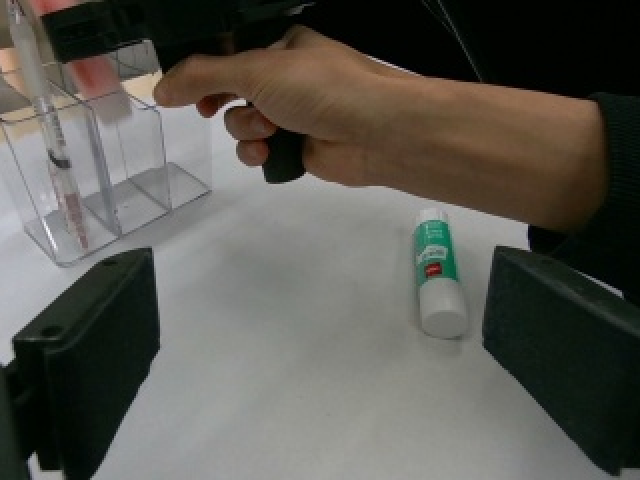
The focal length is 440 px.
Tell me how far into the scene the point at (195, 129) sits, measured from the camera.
about 11.5 inches

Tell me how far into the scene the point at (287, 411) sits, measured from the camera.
about 8.5 inches

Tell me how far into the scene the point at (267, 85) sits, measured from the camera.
about 7.4 inches

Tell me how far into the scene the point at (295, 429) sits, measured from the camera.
about 8.3 inches

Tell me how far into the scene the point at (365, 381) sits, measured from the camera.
about 9.3 inches

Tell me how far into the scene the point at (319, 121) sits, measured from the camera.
about 7.6 inches

